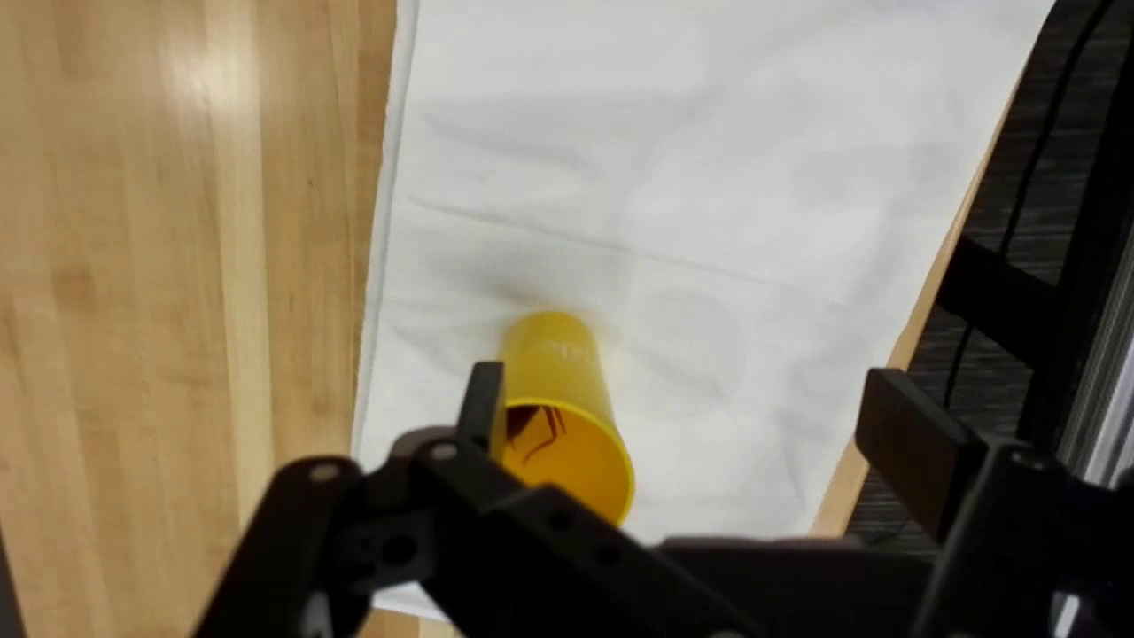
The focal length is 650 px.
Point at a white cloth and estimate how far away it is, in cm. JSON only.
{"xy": [679, 169], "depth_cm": 35.2}
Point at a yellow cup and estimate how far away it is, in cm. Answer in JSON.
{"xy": [561, 388], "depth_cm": 28.9}
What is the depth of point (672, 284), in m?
0.38
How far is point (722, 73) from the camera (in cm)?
33.3
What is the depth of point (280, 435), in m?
0.43
